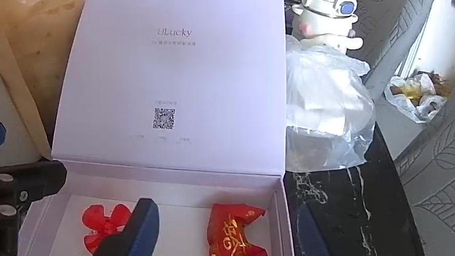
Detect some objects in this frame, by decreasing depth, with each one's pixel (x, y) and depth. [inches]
- white plastic bag: [430, 103], 64.8 in
- white plastic bag: [331, 116], 11.5 in
- red plastic flower: [93, 218], 9.8 in

